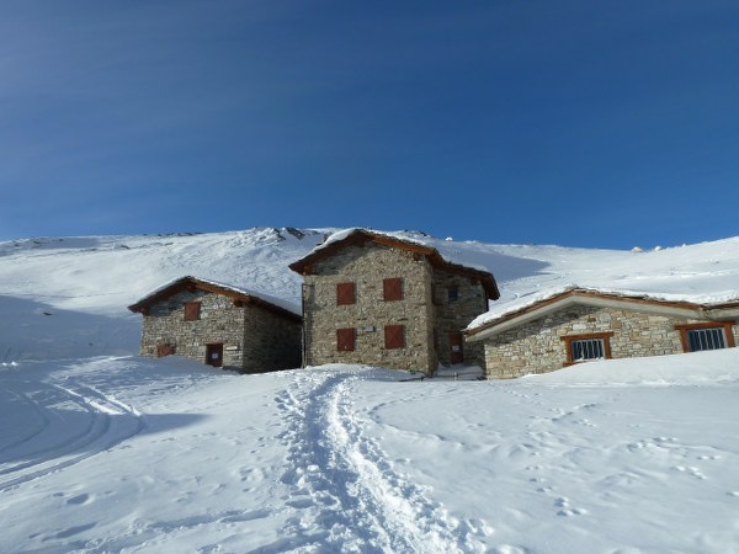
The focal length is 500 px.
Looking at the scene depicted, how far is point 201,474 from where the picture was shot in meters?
6.29

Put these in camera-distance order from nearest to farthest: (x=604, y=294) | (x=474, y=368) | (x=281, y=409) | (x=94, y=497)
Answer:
(x=94, y=497) < (x=281, y=409) < (x=604, y=294) < (x=474, y=368)

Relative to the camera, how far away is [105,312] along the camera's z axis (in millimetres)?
40531

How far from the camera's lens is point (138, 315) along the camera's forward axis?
39188mm

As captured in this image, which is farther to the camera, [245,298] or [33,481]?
[245,298]

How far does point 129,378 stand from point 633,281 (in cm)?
1796

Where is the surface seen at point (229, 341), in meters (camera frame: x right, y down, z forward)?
(-6.52, 3.02, 23.38)

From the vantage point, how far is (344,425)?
8945mm

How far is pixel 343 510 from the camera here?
15.8 ft

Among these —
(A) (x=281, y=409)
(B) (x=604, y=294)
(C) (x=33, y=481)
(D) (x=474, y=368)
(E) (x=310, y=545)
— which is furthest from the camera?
(D) (x=474, y=368)

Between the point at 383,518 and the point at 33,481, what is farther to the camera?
the point at 33,481

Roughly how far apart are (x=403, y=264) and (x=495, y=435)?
598 inches

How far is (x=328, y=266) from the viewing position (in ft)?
76.1

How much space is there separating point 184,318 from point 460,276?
1350cm

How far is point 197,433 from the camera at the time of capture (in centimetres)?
898

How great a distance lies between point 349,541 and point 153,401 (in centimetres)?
1169

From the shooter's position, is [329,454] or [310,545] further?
[329,454]

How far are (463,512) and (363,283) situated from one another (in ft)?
59.3

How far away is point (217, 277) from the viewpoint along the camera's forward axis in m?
53.2

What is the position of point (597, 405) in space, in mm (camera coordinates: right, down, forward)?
(4151, 2338, 9102)

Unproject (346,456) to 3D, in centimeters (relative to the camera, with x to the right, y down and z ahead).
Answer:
(-31, 243, 680)

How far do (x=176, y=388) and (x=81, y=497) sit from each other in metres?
11.9

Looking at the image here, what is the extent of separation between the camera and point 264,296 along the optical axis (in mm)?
25797
